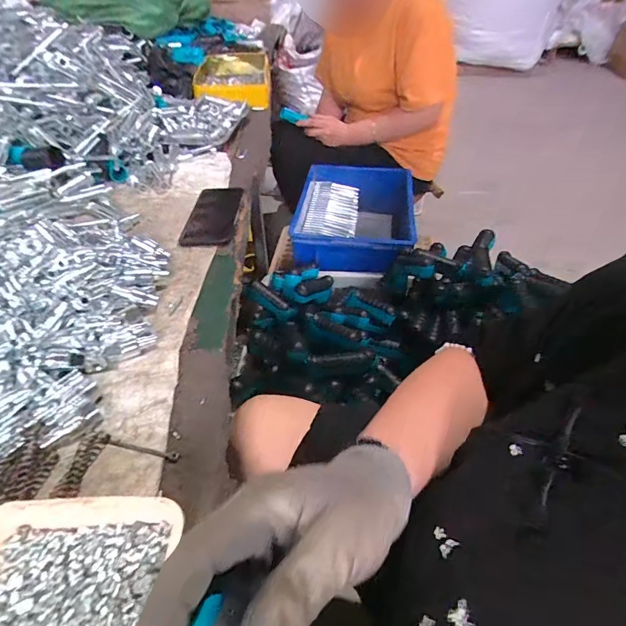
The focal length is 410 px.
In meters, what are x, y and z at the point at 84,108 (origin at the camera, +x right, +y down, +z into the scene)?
(-0.431, -0.386, 0.763)

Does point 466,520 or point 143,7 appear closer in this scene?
point 466,520

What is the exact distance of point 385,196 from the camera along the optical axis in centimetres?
127.7

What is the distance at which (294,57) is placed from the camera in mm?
2043

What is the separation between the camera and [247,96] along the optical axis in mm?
1058

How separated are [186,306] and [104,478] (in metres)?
0.22

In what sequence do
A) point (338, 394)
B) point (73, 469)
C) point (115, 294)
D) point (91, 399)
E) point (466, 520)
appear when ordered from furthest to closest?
1. point (338, 394)
2. point (115, 294)
3. point (91, 399)
4. point (73, 469)
5. point (466, 520)

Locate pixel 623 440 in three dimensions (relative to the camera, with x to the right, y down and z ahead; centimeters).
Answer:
(15.2, 6.2, 19.9)

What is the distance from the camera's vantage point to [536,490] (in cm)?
21.9

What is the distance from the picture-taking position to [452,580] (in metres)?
0.23

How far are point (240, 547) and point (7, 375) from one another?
1.119ft

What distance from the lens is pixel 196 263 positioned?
56.8cm

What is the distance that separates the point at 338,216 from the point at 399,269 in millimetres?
368

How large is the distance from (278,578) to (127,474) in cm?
22.9

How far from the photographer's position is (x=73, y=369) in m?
0.41

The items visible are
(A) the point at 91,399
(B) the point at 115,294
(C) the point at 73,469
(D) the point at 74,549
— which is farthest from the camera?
(B) the point at 115,294

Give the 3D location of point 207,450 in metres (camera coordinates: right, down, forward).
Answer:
(-0.097, 0.125, 0.370)

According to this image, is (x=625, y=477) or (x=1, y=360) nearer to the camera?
(x=625, y=477)

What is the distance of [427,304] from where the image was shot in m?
0.81

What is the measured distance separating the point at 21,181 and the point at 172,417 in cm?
50.6

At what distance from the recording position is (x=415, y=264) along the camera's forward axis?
828 millimetres

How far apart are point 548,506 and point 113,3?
69.48 inches

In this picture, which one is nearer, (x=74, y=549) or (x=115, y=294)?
(x=74, y=549)
